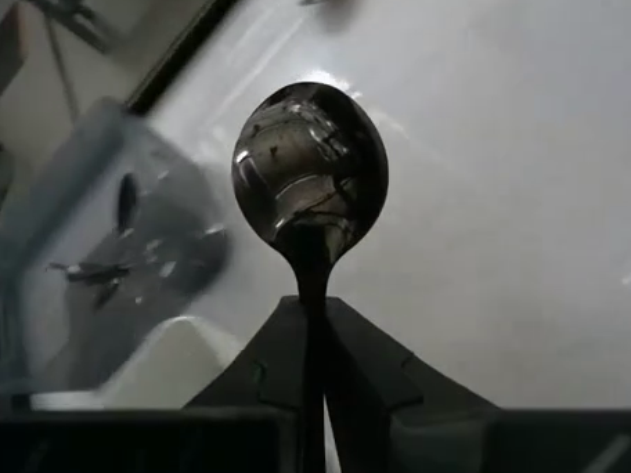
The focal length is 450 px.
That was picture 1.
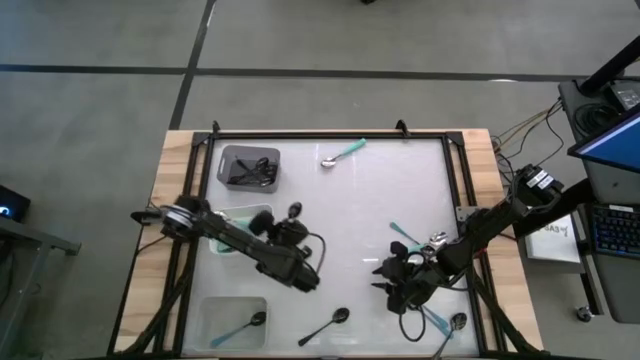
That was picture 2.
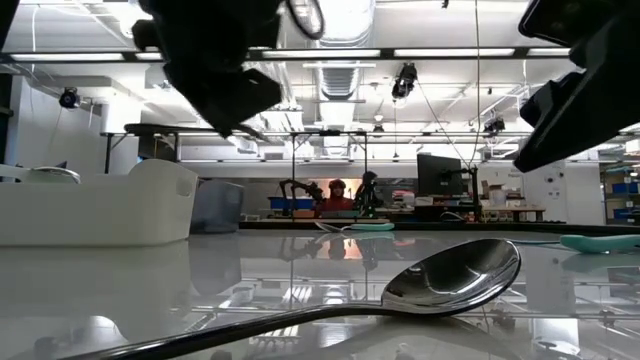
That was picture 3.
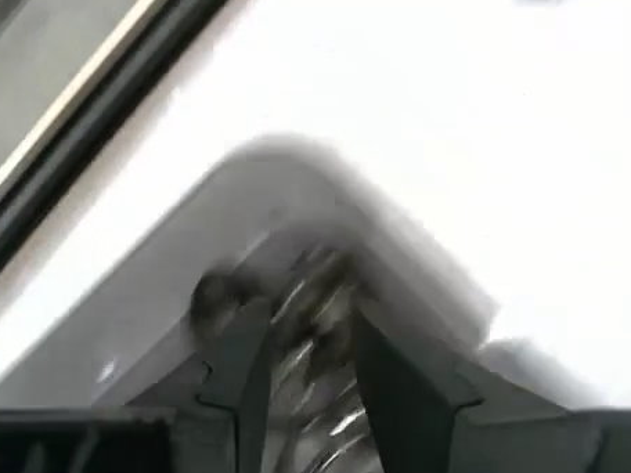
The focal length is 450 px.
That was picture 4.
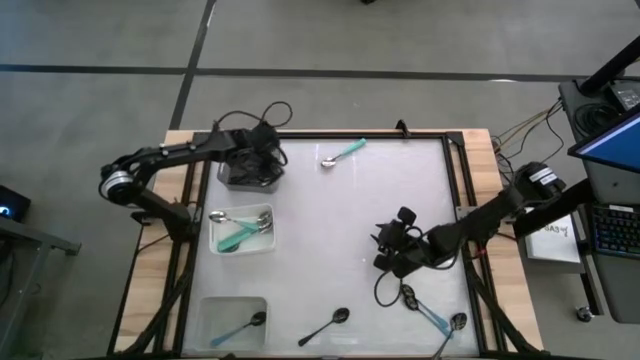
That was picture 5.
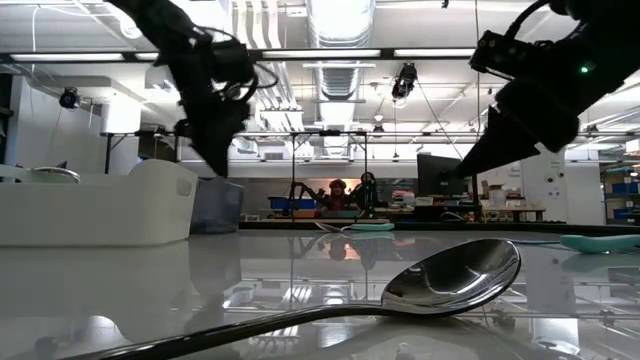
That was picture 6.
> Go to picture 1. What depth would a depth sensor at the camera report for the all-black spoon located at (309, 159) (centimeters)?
10.0
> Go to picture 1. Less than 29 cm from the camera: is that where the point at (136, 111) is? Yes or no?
no
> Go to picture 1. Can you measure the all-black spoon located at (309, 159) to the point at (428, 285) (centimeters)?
14.4
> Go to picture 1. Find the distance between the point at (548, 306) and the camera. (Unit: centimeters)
19.7
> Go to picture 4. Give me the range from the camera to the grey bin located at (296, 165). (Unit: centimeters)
21.6
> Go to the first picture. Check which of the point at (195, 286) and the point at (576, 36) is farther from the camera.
point at (195, 286)
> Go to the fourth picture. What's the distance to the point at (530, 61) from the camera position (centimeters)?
20.9
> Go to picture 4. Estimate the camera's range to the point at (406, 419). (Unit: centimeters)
7.5
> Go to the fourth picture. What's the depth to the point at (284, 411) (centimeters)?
19.7
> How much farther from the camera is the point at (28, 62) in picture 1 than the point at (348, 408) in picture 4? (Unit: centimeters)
320.0
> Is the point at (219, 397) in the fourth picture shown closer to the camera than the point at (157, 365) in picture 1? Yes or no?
yes
